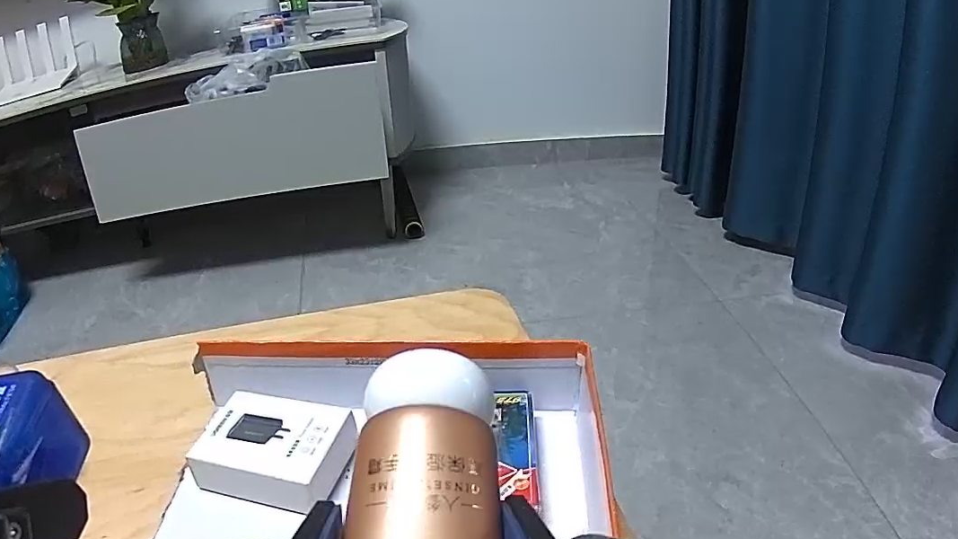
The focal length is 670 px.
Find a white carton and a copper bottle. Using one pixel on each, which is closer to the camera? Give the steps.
White carton: at (273, 448), depth ≈ 33.6 cm
Copper bottle: at (426, 534), depth ≈ 11.9 cm
Compare the depths: 11.9 < 33.6
Answer: copper bottle
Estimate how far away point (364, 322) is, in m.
0.483
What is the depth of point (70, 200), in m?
1.365
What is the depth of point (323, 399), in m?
0.393
